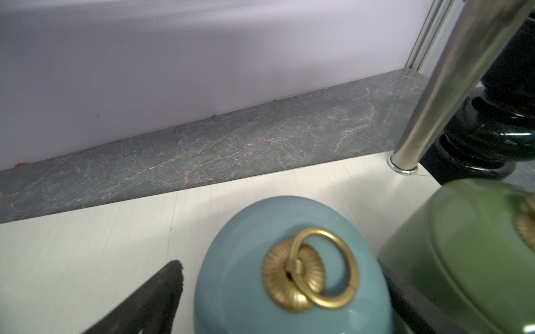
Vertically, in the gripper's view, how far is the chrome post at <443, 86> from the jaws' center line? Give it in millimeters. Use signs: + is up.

+73

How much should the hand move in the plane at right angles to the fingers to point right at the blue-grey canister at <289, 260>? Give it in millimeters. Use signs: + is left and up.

-6, +32

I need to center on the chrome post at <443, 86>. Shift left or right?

right

